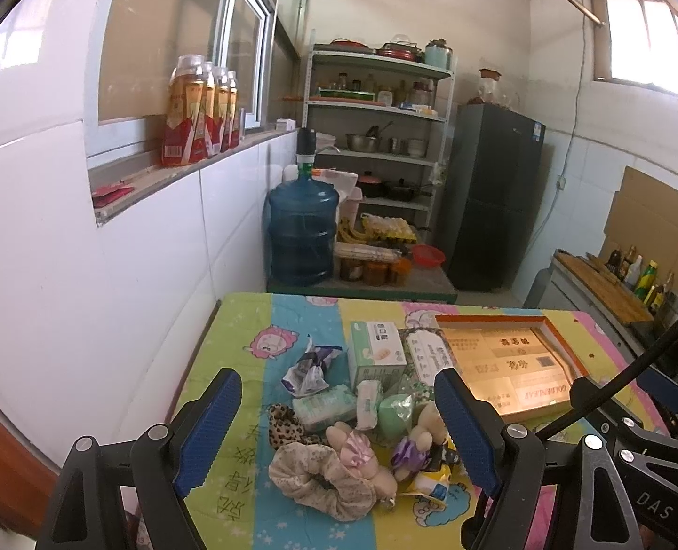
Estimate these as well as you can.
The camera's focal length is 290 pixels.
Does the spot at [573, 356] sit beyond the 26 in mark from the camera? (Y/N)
N.
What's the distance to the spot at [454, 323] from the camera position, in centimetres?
Approx. 51.6 cm.
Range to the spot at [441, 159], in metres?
Approx. 1.894 m.
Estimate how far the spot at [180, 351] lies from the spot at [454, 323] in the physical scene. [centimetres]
Approx. 48.5 cm.
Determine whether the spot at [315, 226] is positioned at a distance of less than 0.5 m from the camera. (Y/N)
N.
